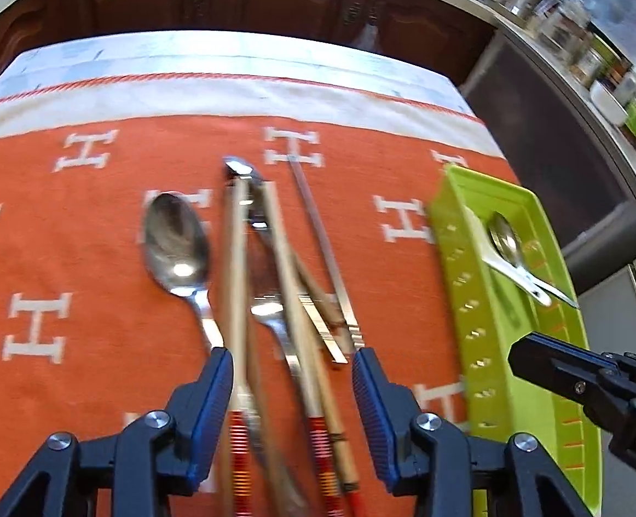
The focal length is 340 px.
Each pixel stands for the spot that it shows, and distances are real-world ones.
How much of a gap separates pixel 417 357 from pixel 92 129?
1.025ft

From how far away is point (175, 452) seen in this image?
2.57 inches

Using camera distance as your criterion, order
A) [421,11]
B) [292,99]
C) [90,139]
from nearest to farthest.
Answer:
[90,139]
[292,99]
[421,11]

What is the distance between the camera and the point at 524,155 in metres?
0.676

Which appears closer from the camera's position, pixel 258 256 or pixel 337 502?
pixel 337 502

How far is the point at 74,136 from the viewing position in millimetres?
217

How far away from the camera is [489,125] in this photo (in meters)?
0.775

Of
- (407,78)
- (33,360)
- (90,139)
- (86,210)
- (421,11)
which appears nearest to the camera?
(33,360)

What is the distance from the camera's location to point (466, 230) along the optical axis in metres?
0.220

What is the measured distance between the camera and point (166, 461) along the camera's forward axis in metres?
0.061

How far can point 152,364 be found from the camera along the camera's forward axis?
0.530 feet

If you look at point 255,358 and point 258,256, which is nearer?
point 255,358

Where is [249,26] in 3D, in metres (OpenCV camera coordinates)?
(-0.148, -0.552, 0.648)

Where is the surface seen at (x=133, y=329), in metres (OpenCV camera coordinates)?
(-0.104, 0.040, 0.167)

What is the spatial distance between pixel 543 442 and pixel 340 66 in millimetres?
456

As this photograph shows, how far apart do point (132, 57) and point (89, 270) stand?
278mm

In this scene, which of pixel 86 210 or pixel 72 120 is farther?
pixel 72 120

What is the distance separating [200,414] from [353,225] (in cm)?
19.0

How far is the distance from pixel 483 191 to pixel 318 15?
0.661m

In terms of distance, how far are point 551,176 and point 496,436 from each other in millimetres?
672

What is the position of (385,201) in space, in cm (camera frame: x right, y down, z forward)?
(5.5, -4.6, 26.8)

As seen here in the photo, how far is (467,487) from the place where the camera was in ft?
0.173

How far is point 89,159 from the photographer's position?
21.1 cm
